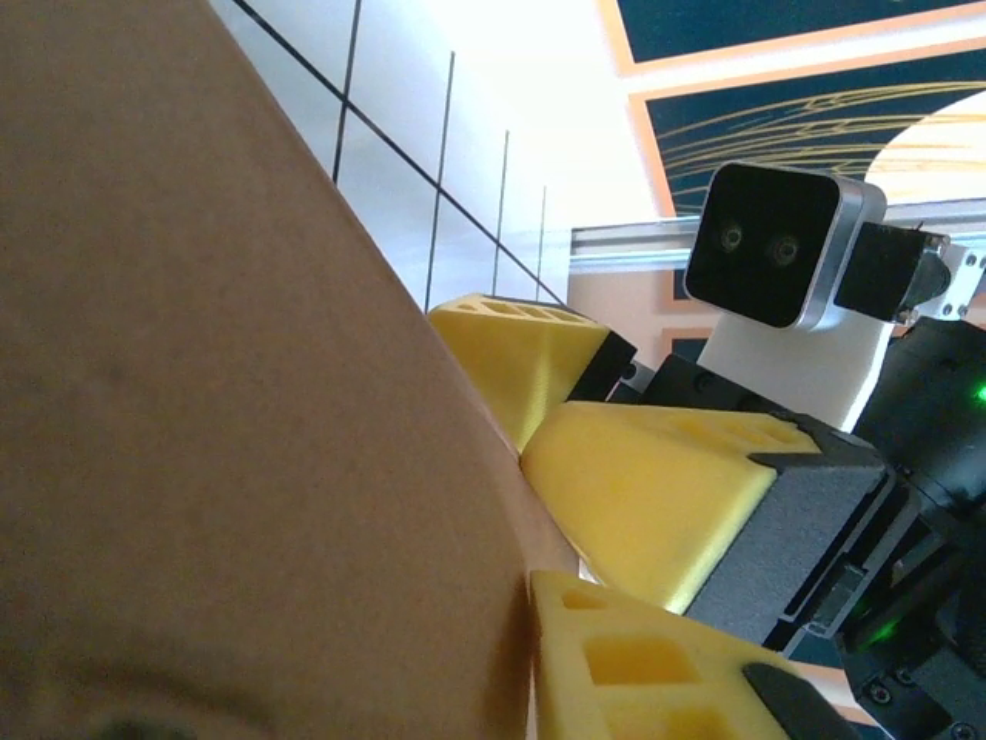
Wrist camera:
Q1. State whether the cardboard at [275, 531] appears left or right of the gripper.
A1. Left

